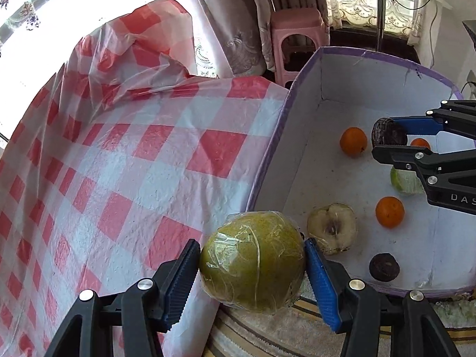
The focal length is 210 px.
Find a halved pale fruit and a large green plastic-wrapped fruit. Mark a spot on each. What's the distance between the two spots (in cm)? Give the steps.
Halved pale fruit: pixel (332, 227), depth ≈ 23.6 cm
Large green plastic-wrapped fruit: pixel (253, 263), depth ≈ 9.5 cm
Gap in the image plane ≈ 9.5 cm
Depth gap = 23.6 - 9.5 = 14.1 cm
Total distance = sqrt(gap in the image plane^2 + depth gap^2) = sqrt(9.5^2 + 14.1^2) = 17.0 cm
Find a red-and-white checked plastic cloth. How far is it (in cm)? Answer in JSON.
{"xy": [130, 155], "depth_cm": 27.0}
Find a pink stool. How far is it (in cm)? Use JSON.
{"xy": [296, 27], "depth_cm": 80.9}
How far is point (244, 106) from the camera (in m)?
0.247
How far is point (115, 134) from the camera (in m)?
0.310
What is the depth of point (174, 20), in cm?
26.6
